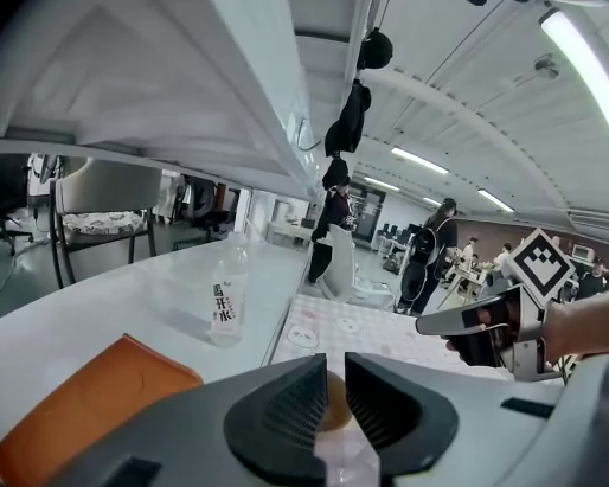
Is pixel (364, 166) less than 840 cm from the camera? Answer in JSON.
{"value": true}

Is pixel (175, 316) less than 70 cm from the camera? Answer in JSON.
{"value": true}

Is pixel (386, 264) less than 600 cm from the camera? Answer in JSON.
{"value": true}

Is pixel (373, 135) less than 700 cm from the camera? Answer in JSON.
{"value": true}

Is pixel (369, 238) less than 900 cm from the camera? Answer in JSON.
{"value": true}

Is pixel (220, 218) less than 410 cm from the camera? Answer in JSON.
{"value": true}

